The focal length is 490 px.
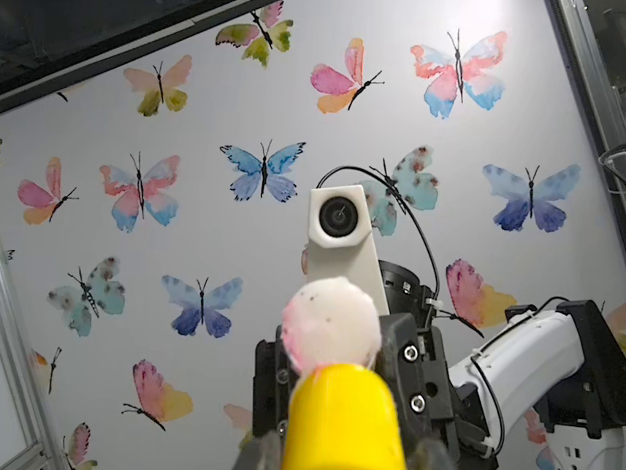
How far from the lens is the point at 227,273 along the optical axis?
836 millimetres

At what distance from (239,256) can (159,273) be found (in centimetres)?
14.3

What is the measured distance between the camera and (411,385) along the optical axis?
22.1cm

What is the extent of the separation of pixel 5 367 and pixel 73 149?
1.204 feet

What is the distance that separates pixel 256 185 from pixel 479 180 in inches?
14.11

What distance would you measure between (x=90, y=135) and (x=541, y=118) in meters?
0.741

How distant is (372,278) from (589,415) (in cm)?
34.1

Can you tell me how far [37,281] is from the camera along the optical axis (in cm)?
88.9

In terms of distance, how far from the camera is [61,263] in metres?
0.878

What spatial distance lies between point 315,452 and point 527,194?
74.6cm

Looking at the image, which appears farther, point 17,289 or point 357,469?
point 17,289

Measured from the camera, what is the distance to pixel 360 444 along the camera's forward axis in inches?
3.48

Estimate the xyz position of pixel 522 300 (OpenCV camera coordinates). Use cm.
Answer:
(32.9, 9.3, 76.7)

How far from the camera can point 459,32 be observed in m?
0.734

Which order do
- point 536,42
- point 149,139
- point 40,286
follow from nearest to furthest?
1. point 536,42
2. point 149,139
3. point 40,286

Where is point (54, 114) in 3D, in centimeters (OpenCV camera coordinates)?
(-44.3, -19.7, 84.9)

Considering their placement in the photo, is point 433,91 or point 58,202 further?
point 58,202

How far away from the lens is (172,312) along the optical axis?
33.81 inches

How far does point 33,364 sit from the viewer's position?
0.908m

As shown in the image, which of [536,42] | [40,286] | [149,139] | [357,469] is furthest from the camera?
[40,286]

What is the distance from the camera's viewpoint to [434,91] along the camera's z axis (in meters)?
0.750

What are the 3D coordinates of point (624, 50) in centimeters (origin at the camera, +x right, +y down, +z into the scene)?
(36.4, -20.2, 54.0)

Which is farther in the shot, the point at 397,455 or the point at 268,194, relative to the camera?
the point at 268,194
